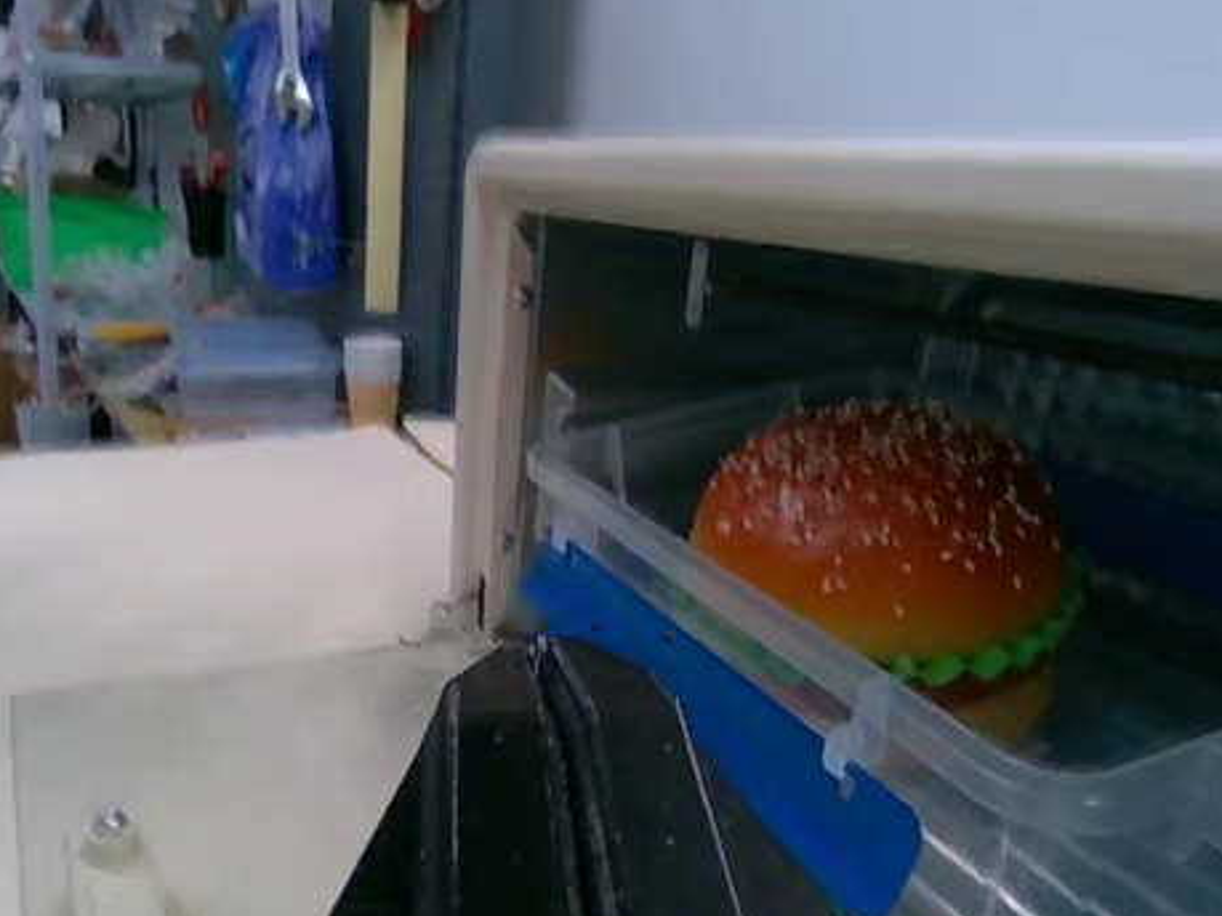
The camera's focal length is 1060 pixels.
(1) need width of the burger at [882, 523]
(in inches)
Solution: 3.7 in
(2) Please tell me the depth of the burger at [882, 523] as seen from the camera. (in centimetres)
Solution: 25.4 cm
